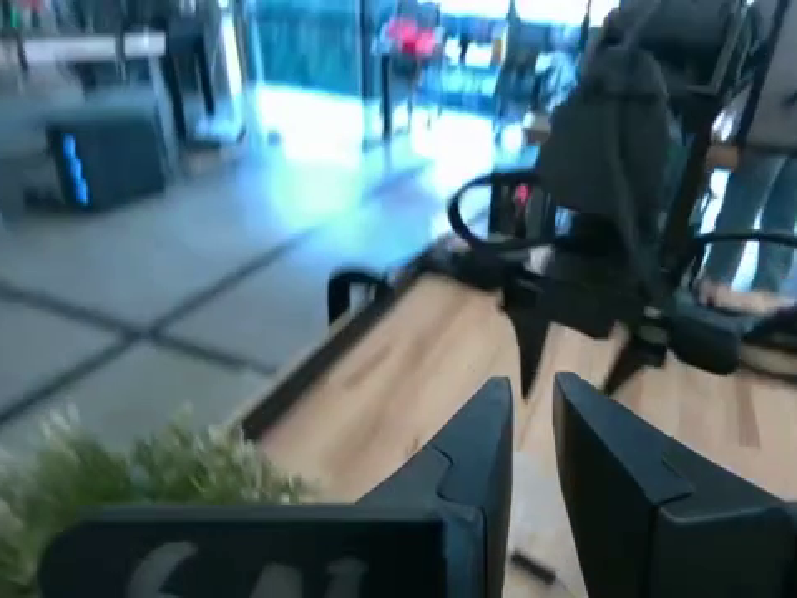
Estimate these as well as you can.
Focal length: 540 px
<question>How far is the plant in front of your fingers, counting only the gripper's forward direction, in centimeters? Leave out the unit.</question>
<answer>11.2</answer>
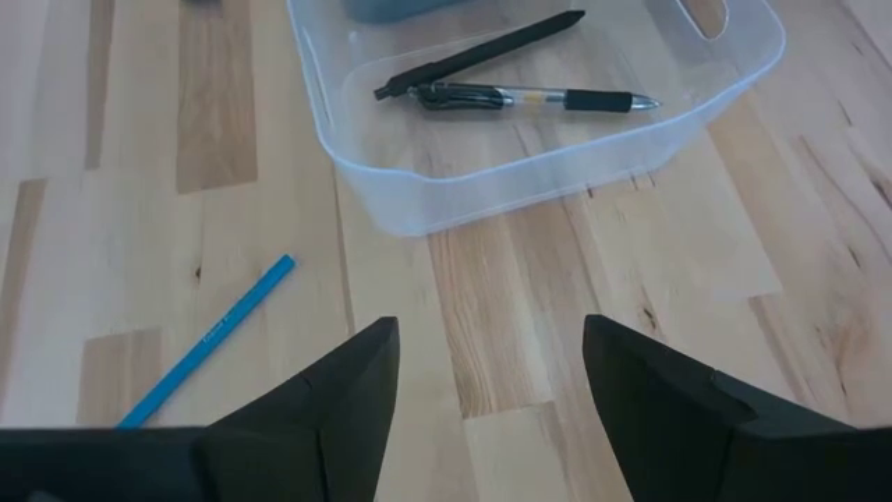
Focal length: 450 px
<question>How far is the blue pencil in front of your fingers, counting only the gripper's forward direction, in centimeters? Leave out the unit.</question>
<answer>7.8</answer>
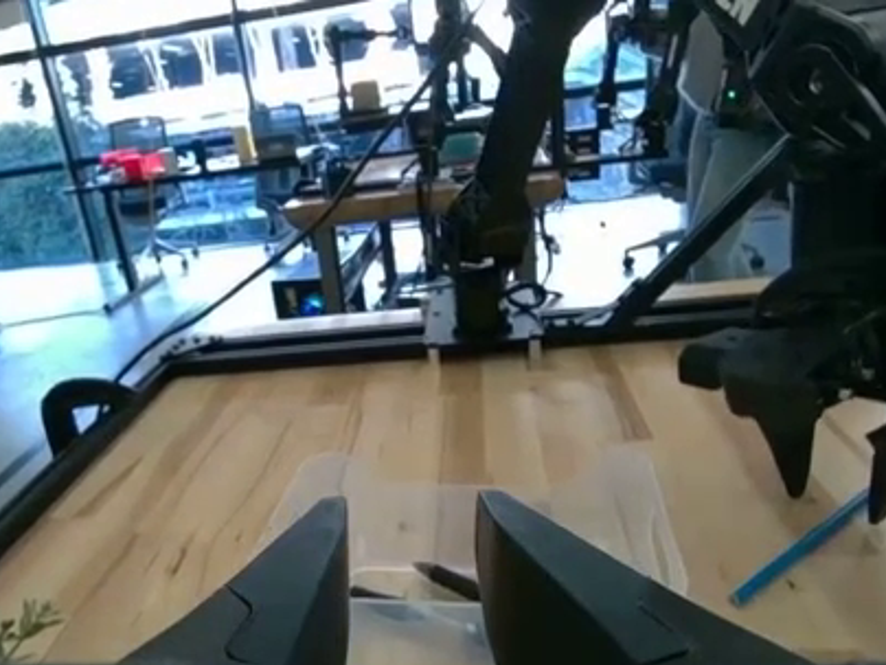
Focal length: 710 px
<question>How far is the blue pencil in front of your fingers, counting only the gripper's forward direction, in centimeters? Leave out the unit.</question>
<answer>29.3</answer>
